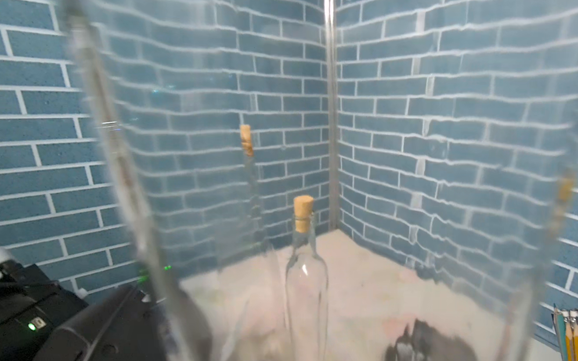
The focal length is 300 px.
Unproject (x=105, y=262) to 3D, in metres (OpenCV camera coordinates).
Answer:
(-0.375, 0.165, 0.683)

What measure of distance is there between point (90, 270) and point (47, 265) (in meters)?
0.065

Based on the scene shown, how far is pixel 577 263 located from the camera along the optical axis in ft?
1.353

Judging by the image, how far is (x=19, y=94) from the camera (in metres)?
0.580

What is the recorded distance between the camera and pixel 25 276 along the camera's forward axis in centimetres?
20.8

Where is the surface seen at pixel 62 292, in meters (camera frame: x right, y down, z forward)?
(-0.146, 0.070, 0.218)

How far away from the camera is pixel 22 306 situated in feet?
0.650

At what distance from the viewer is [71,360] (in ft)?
0.590

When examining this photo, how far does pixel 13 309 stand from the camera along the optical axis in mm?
196

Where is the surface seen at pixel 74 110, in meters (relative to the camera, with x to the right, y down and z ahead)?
(-0.374, -0.112, 0.614)

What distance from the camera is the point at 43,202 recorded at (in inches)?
24.38

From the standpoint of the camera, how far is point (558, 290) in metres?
0.439

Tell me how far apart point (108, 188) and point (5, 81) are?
0.676 ft

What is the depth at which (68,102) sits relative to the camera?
61.0 cm
